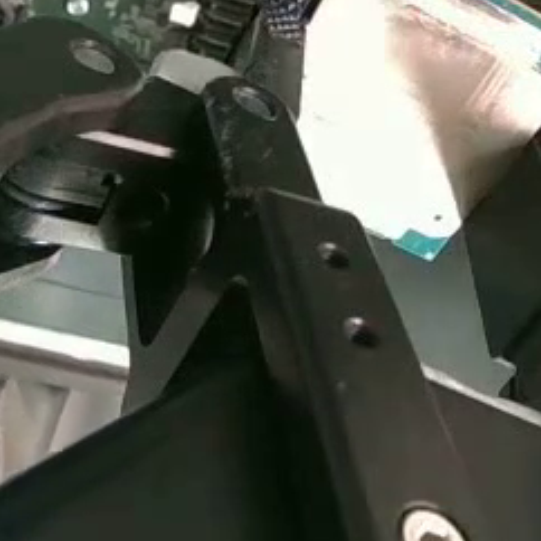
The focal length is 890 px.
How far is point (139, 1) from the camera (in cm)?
33.1
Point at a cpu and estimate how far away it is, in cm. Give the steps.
Pixel: (428, 112)
Edges: (312, 16), (507, 158)
Size in the image = sqrt((507 - 312)^2 + (158 - 16)^2) = 241 px
Actual size ≈ 4.1 cm
Distance from the camera = focal length * actual size / size in the image = 890 * 4.1 / 241 = 15.1 cm
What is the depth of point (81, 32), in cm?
10.6
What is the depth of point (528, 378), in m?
0.121
